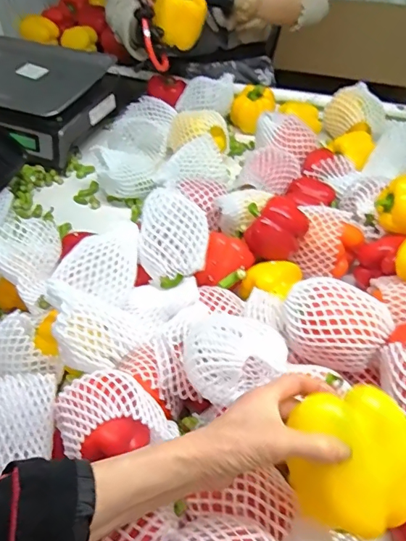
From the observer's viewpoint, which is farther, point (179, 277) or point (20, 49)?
point (20, 49)

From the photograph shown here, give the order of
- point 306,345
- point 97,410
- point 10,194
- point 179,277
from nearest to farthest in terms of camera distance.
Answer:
point 97,410 < point 306,345 < point 179,277 < point 10,194

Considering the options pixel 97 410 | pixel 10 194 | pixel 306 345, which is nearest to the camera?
pixel 97 410

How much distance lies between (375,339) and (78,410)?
30.6 centimetres

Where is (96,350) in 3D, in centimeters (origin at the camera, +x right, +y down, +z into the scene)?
(-11.0, 8.3, 45.9)

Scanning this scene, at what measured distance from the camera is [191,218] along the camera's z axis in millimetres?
587

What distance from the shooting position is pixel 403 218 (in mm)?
664

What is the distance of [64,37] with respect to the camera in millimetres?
1226

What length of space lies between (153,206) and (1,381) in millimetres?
284

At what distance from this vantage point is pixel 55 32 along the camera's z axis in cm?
126.7

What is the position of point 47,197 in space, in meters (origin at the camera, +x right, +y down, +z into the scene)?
(-0.291, -0.134, 0.859)

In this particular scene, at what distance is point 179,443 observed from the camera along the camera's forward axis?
32.5 centimetres

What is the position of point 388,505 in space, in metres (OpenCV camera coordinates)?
(0.133, 0.170, 0.330)

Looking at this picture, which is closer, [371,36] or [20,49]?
[20,49]

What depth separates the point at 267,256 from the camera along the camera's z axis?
659 millimetres

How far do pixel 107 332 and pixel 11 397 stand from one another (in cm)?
11.5

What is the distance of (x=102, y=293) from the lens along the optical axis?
21.57 inches

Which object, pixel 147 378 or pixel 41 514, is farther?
pixel 147 378

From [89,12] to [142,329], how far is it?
3.526 ft

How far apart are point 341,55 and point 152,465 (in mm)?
1788

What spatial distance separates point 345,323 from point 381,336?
3.9 cm

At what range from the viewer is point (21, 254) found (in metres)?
0.58

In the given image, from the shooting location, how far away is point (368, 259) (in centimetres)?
68.4
